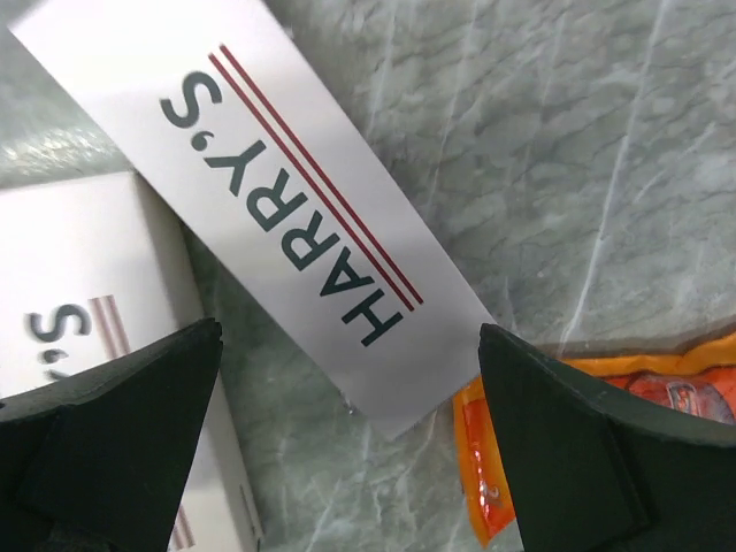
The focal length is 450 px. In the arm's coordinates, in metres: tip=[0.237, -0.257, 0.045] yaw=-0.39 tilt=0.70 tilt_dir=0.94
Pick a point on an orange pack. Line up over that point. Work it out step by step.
Orange pack: pixel (694, 382)
Where the gripper would land: (348, 332)
Error right in the image ≈ 0.148 m
Error up in the image ≈ -0.032 m
Image right, in the arm's axes = (cos(yaw), sin(yaw)) = (cos(-0.39), sin(-0.39)) = (0.925, -0.380)
Image up, in the arm's axes = (-sin(yaw), cos(yaw)) = (0.380, 0.925)
Move = error right × image right + error up × image up = 0.148 × (0.925, -0.380) + (-0.032) × (0.380, 0.925) = (0.125, -0.086) m
Target = tip + move = (0.237, -0.257) + (0.125, -0.086) = (0.362, -0.343) m
Length of the move = √(0.125² + (-0.086)²) = 0.152 m
Lined up before moving (within 0.02 m)? 0.152 ≥ 0.02, so no
